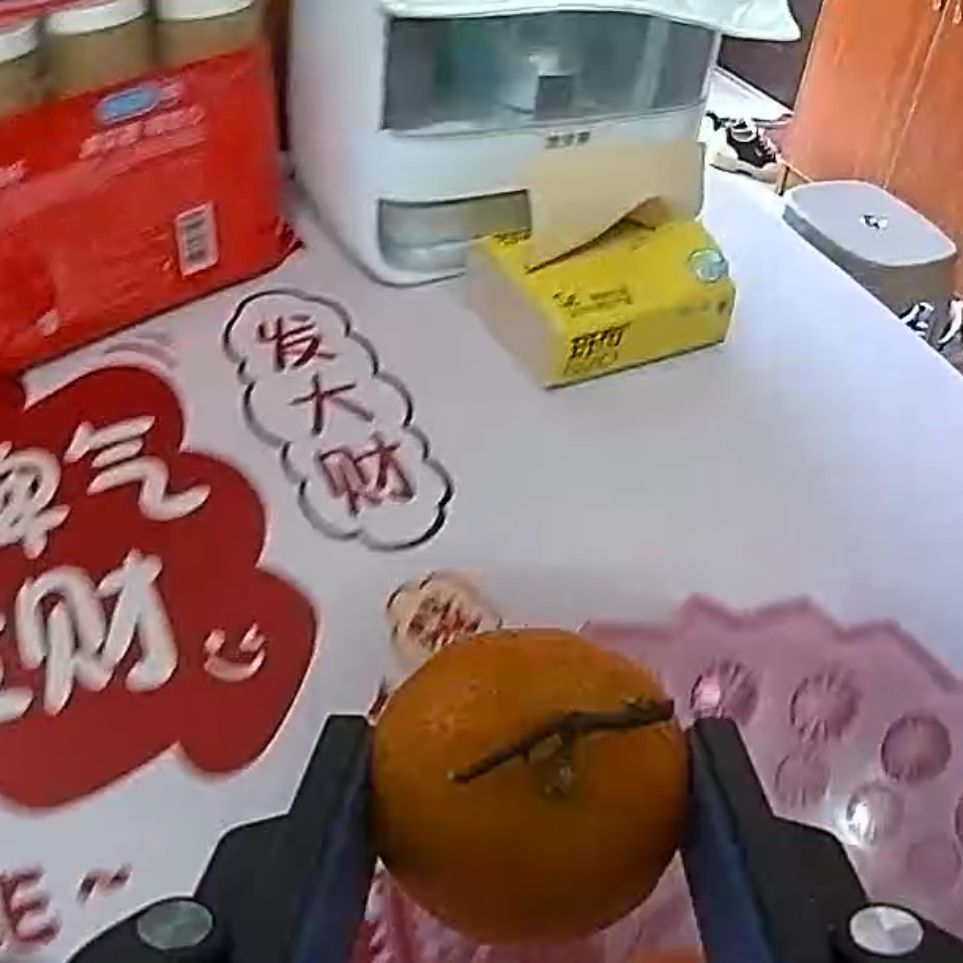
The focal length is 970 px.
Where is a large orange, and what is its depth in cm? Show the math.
Position in the image: (550, 845)
Edge pixels: (372, 786), (686, 786)
Size in the image = 686 - 372 = 314 px
Physical size ≈ 3.4 cm
Depth = focal length * physical size / size in the image = 970 * 3.4 / 314 = 10.5 cm
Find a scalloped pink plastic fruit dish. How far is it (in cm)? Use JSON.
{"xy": [962, 815], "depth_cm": 34.7}
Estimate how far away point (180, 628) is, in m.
0.413
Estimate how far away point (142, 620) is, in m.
0.411
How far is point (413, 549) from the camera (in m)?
0.461
